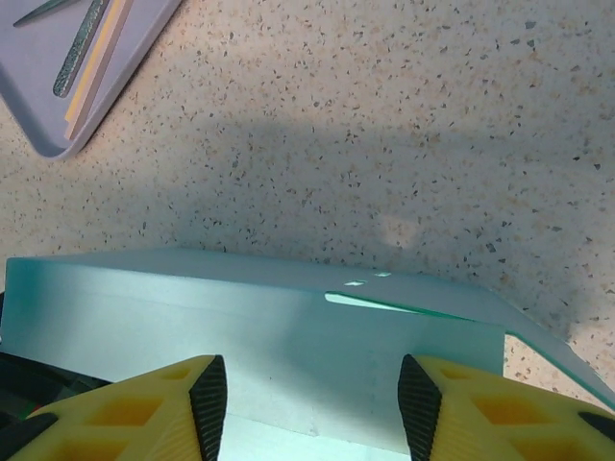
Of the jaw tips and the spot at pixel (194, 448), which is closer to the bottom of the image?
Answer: The spot at pixel (194, 448) is nearer the bottom of the image than the jaw tips.
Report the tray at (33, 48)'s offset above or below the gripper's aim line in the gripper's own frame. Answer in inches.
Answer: I'd say 2.9 inches up.
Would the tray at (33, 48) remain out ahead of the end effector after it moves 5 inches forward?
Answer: Yes
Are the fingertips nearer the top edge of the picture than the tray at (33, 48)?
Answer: No.
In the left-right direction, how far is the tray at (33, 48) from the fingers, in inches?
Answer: Close to 9.3 inches left.
